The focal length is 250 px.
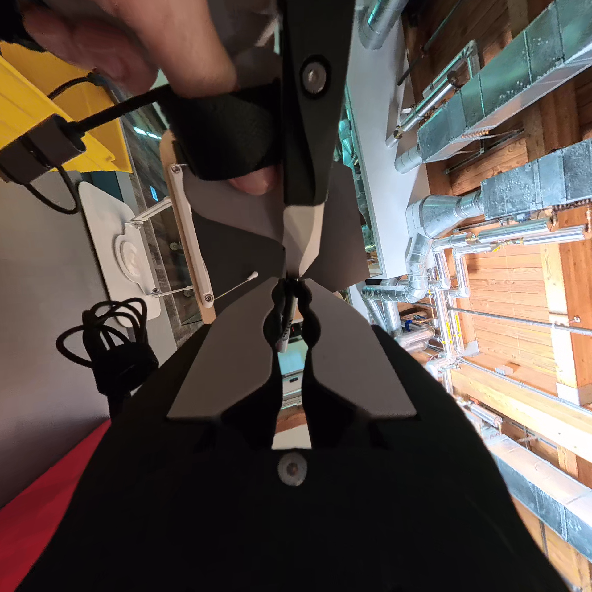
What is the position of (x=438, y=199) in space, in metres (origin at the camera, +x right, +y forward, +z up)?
(1.452, 2.528, 0.981)

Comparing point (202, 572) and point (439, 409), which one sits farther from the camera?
point (439, 409)

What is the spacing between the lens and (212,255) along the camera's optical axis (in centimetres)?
38.9

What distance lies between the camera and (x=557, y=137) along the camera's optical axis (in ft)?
5.88

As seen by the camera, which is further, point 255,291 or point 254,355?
point 255,291

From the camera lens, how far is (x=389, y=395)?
0.07m

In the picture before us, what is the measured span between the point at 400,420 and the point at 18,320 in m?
0.32

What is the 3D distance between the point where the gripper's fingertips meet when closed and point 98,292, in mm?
338

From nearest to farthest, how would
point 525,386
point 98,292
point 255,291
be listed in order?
1. point 255,291
2. point 98,292
3. point 525,386

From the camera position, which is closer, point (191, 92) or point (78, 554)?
point (78, 554)

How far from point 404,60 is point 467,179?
1531mm

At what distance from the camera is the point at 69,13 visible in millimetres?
72

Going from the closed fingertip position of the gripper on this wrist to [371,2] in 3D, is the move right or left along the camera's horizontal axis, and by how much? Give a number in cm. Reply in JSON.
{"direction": "right", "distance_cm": 73.9}

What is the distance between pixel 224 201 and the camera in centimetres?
10.2

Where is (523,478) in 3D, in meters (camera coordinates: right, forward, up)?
(1.841, 2.011, -1.482)

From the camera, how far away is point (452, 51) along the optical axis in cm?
259.5

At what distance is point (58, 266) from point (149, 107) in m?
4.84

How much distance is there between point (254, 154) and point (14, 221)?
1.028 ft

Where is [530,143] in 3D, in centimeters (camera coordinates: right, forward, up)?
(176.9, 187.6, 115.2)

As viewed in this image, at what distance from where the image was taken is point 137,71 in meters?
0.08

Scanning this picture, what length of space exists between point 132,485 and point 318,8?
0.11 meters

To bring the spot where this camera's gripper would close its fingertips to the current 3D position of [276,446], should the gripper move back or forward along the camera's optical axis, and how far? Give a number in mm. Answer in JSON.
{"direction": "forward", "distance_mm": 4808}

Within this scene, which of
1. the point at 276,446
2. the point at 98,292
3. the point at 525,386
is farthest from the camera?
the point at 276,446

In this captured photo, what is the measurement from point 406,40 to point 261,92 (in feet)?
13.48

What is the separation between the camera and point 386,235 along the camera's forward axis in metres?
2.92

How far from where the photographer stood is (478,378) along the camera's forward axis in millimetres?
2659

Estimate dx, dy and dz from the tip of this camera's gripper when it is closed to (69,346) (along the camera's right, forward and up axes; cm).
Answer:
(-25.0, 13.1, -6.3)
